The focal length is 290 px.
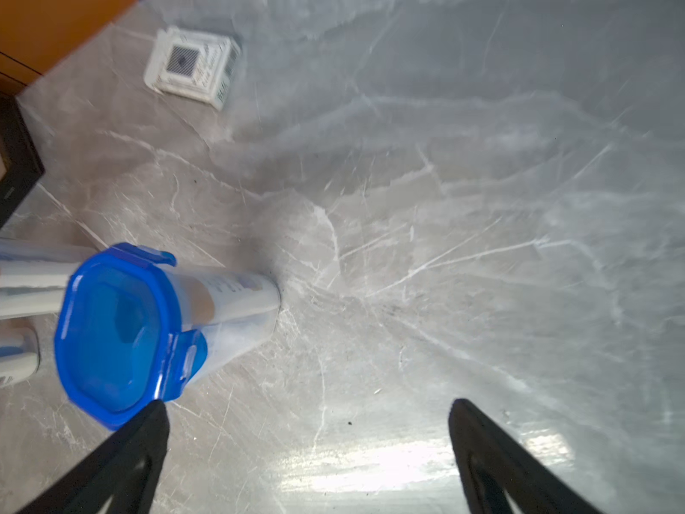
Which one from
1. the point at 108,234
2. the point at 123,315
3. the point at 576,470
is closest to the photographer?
the point at 123,315

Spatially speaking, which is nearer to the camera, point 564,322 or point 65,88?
point 564,322

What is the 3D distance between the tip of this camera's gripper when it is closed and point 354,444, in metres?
0.19

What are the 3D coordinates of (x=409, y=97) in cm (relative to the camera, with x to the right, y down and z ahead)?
(5.8, -13.2, 26.2)

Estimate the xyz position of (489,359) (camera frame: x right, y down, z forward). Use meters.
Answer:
(0.111, 0.073, 0.239)

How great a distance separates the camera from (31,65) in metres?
0.37

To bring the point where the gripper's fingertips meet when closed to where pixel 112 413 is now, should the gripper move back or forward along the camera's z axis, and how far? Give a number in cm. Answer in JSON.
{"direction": "forward", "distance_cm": 4.2}

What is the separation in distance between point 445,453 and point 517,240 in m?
0.17

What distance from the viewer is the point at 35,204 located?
365 millimetres

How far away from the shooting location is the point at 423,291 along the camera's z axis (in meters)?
0.25

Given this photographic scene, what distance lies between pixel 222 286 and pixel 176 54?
0.28m

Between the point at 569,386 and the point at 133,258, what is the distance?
298 millimetres

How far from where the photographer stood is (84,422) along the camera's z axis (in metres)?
0.32

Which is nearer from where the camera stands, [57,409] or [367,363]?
[367,363]

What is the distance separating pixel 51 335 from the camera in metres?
0.34

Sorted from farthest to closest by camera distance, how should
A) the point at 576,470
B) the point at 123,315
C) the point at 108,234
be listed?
the point at 108,234
the point at 576,470
the point at 123,315

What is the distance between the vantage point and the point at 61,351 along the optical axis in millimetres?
148

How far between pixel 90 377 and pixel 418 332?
0.745ft

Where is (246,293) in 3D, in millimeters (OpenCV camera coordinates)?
(-75, 26, 216)

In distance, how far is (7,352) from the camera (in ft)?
1.04

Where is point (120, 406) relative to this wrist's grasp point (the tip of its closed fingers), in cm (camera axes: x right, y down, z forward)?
(-10.5, 2.4, 4.2)

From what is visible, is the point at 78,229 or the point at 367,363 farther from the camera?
the point at 78,229

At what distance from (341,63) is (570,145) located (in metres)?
0.20

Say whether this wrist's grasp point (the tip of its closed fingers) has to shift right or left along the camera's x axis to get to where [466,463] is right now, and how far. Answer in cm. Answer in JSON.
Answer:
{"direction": "right", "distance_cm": 4.8}

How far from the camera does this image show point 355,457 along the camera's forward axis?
0.26m

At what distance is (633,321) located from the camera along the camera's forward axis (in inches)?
8.77

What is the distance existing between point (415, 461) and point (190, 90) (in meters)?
0.40
